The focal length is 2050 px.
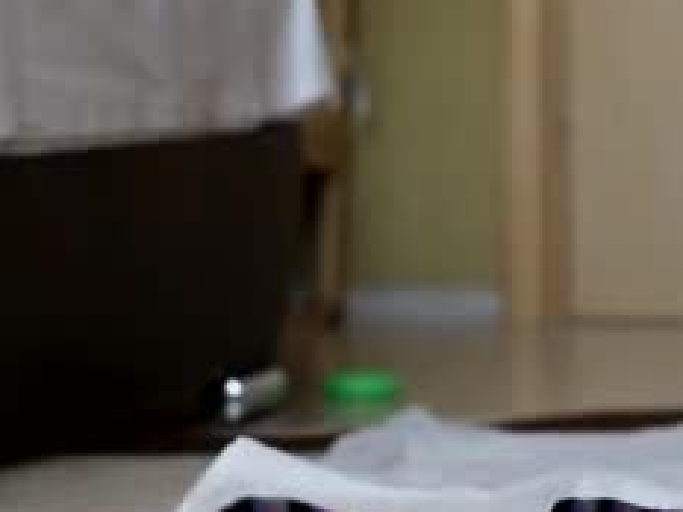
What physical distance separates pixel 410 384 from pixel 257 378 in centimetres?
24

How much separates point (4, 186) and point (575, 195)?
67.3 inches

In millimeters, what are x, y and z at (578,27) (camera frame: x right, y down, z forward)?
(367, -354, 3165)

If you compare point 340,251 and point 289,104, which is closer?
point 289,104

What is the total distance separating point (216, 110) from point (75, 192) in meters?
0.34

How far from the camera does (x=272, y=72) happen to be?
2188 mm

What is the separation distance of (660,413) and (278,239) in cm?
48

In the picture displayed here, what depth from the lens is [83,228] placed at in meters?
1.71

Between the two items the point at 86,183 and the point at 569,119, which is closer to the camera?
the point at 86,183

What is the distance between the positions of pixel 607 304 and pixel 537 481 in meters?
1.92

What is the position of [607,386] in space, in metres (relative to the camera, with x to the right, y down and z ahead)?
(0.29, 0.14, 2.22)

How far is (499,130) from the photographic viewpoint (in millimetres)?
3233

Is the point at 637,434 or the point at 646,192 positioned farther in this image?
the point at 646,192

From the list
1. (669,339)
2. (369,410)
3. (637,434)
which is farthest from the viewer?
(669,339)

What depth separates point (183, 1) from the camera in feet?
6.28

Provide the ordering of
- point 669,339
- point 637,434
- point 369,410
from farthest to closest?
point 669,339
point 369,410
point 637,434

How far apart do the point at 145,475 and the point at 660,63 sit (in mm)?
1716

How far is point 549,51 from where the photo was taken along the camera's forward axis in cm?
316

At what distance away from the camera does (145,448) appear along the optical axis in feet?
5.77

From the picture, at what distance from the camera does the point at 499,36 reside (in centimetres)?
323

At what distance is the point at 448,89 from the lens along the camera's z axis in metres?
3.25

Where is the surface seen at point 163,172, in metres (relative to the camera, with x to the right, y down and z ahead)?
(-0.16, -0.08, 1.87)

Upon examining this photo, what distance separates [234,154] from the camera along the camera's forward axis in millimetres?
2049
